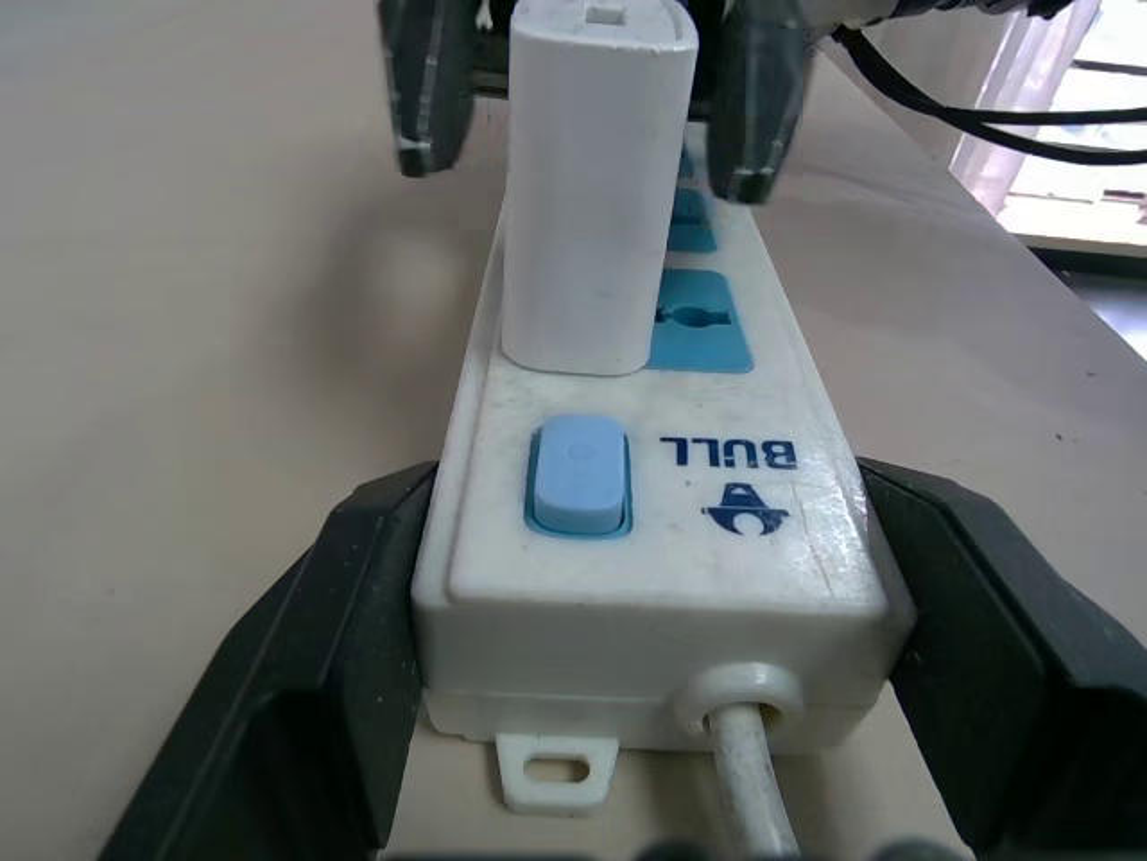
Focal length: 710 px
Would the gripper, opening to 0.03m, be too small for the blue switch? (yes/no) Answer: no
From the blue switch near x=577, y=478, in which camera directions and by how much does the white charger near x=592, y=200 lie? Left/right, up/down, forward/back please. Give it in m. Count left and down and forward as positive. Answer: (-0.002, -0.036, 0.004)
